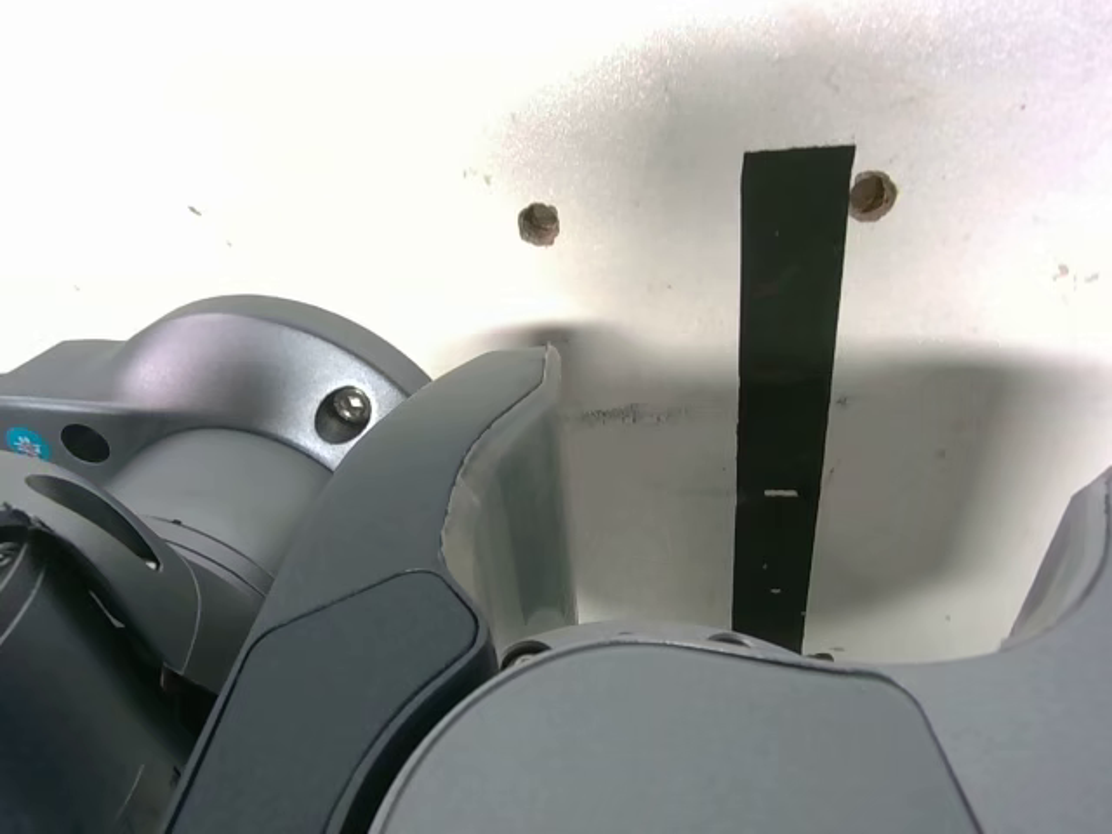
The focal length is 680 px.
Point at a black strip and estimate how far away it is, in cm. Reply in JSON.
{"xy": [793, 190], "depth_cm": 12.9}
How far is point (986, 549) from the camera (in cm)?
16.8
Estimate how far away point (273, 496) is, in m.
0.139
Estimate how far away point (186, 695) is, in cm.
10.8
